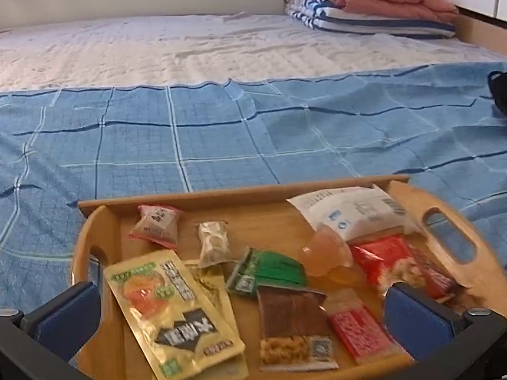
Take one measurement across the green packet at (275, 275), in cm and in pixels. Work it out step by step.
Actual span: about 6.1 cm
Edge pixels: (234, 269), (306, 281)
Apparent span = sqrt((306 - 234)^2 + (281 - 269)^2) = 73 px
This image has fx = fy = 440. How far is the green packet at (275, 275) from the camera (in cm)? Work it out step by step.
Distance = focal length * actual span / apparent span = 440 * 6.1 / 73 = 36.8 cm
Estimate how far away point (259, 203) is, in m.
0.464
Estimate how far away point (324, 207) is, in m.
0.427
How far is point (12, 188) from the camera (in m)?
0.460
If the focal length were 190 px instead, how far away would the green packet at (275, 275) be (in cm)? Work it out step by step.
Distance = focal length * actual span / apparent span = 190 * 6.1 / 73 = 15.9 cm
